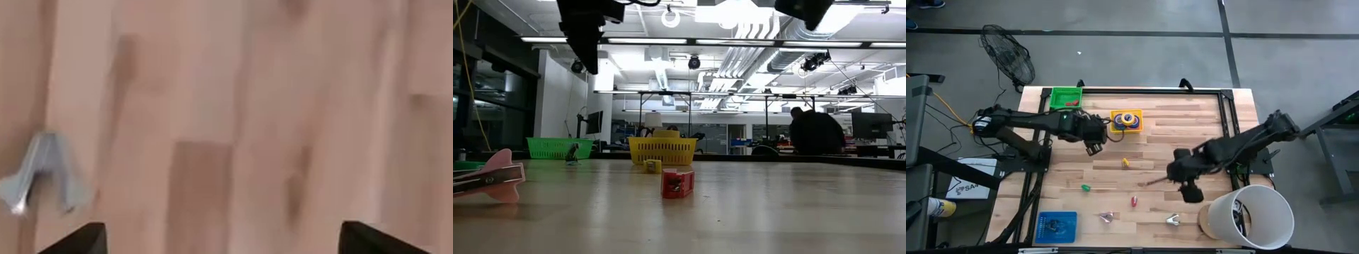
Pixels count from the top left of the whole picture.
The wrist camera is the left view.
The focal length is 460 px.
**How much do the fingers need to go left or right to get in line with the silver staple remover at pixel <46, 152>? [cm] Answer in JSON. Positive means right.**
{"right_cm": -11}

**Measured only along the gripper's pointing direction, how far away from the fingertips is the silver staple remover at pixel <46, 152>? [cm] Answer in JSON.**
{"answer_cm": 20}

